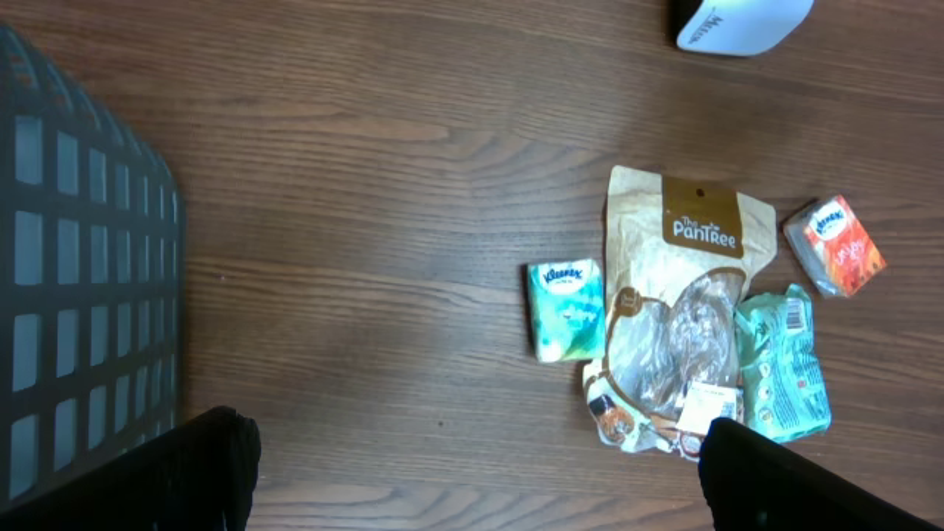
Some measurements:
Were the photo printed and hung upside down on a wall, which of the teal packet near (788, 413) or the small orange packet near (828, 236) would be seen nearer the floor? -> the small orange packet
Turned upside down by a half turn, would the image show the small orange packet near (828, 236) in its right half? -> no
